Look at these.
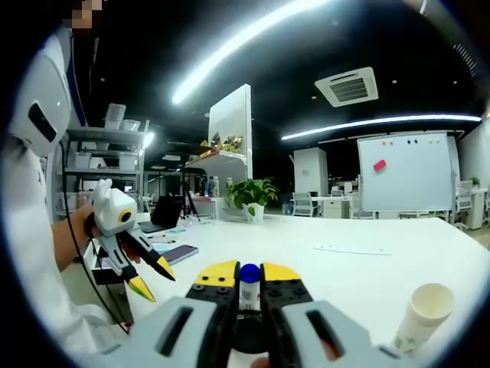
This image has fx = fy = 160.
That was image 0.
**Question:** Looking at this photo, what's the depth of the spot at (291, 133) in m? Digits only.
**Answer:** 4.46

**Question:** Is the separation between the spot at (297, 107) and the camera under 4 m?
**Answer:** Yes.

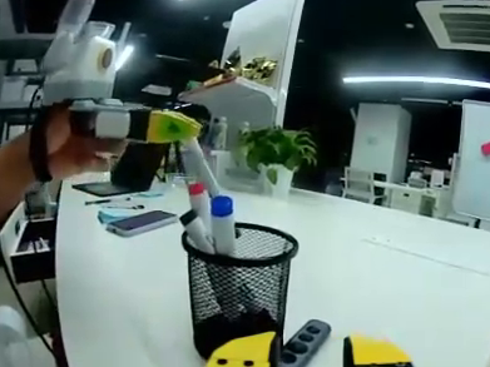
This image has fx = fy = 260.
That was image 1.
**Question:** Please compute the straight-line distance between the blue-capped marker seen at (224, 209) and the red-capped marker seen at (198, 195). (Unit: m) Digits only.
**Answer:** 0.06

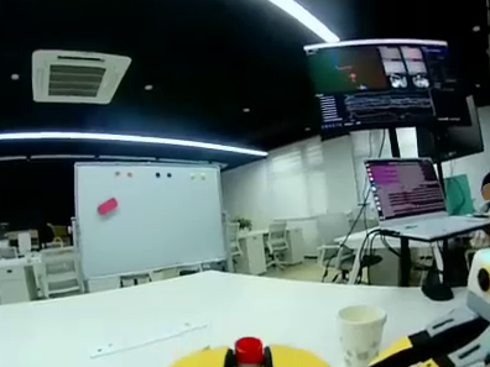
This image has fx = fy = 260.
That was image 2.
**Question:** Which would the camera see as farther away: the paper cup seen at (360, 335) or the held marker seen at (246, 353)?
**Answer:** paper cup

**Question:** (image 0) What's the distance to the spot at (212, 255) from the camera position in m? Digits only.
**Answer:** 0.51

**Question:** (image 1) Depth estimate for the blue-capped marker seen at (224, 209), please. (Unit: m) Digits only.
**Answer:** 0.15

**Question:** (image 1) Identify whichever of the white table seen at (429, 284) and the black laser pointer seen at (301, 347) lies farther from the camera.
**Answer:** white table

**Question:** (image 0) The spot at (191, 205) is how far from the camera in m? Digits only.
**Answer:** 1.18

